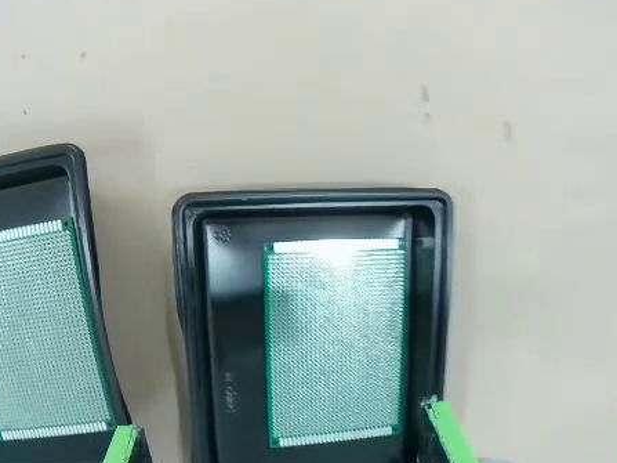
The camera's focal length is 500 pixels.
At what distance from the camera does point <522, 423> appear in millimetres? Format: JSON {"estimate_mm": 307}
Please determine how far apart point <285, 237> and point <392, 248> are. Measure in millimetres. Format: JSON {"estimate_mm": 61}
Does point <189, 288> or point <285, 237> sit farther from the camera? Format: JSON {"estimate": "point <285, 237>"}
